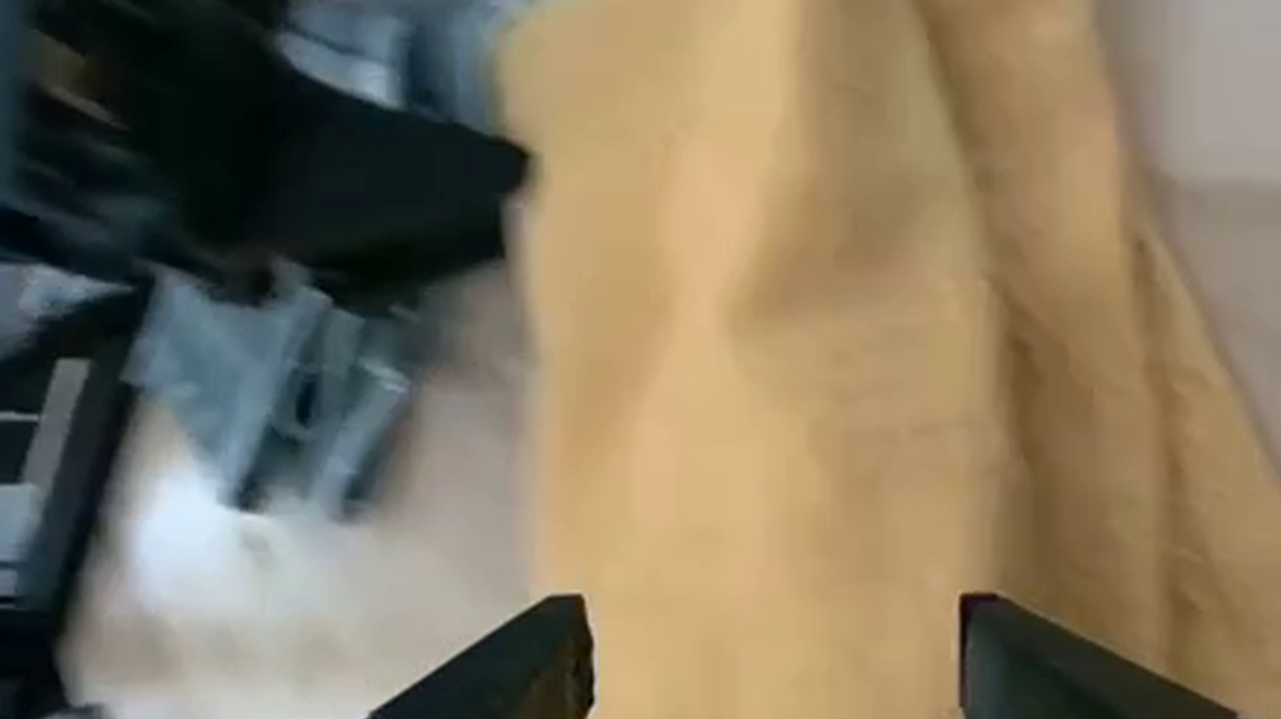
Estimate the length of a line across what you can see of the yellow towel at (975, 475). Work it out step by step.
True size ≈ 15.3 cm
Edges: (537, 504), (1266, 456)
Size in the image = √((1266 − 537)² + (504 − 456)²) = 731 px
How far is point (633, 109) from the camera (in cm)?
22.1
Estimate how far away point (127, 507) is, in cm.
55.1
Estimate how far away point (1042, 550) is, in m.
0.166
